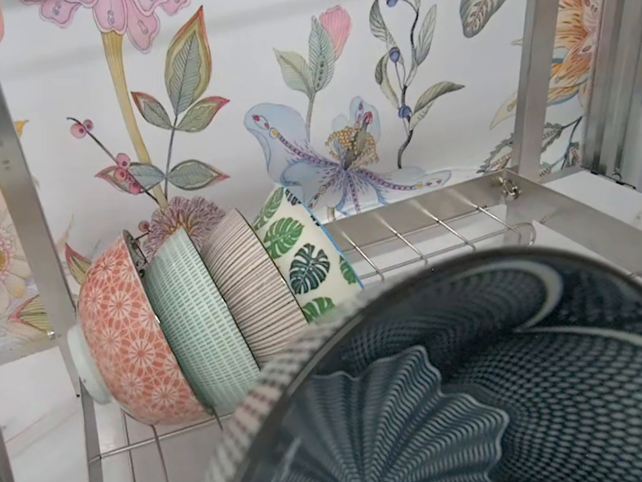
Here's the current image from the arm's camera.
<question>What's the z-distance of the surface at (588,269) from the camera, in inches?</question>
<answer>4.3 inches</answer>
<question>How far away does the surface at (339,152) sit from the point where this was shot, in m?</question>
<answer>0.576 metres</answer>
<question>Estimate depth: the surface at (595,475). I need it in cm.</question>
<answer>13.1 centimetres</answer>
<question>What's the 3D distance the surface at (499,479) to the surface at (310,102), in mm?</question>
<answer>442 millimetres</answer>
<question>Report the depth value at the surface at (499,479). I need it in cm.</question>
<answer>13.6 centimetres</answer>
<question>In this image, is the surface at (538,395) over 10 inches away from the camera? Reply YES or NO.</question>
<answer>NO</answer>
